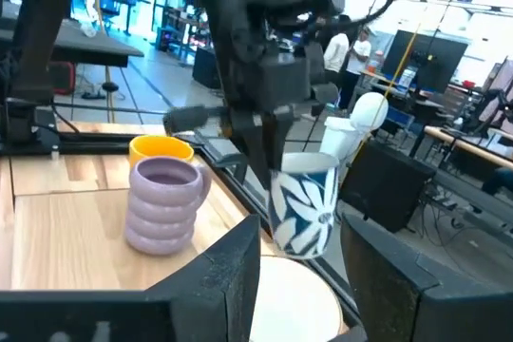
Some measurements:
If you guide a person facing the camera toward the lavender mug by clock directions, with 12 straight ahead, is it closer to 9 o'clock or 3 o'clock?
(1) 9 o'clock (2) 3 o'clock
2
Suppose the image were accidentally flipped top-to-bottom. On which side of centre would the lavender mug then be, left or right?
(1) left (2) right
1
